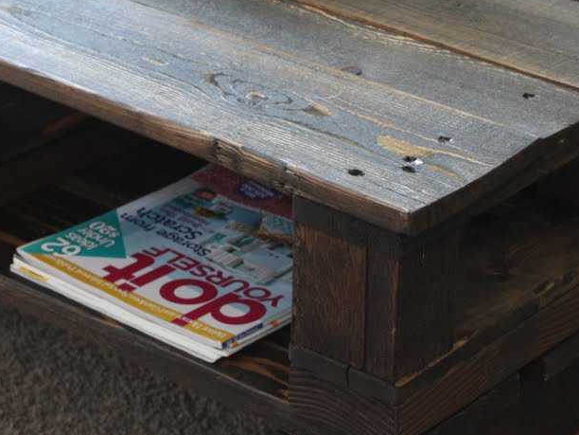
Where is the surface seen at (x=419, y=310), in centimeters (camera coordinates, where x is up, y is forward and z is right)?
(-5, 98, 8)

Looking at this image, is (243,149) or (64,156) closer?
(243,149)

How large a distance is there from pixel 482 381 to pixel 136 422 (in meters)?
0.38

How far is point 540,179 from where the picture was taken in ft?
3.95

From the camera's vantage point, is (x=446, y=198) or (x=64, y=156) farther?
(x=64, y=156)

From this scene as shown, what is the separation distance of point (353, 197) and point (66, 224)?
15.2 inches

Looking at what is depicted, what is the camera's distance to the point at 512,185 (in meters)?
0.99

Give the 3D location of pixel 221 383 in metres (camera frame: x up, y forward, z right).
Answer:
(-0.11, 1.08, -0.04)

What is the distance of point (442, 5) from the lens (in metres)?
1.17

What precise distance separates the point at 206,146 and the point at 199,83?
74mm

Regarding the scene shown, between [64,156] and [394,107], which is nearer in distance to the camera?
[394,107]

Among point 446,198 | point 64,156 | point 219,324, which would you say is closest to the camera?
point 446,198

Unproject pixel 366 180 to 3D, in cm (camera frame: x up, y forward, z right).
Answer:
(2, 94, 4)

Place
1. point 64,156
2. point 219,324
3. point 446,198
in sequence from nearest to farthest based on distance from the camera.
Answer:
1. point 446,198
2. point 219,324
3. point 64,156

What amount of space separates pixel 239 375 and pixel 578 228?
0.87ft

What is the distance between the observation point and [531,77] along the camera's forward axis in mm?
1068

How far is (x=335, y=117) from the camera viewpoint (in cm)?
101

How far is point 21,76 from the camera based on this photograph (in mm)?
1062

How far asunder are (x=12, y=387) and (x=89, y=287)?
0.94ft

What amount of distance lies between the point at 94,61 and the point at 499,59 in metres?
0.26

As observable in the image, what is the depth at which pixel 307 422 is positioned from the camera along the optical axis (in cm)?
104

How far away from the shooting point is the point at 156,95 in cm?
103

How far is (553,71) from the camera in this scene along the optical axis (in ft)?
3.53
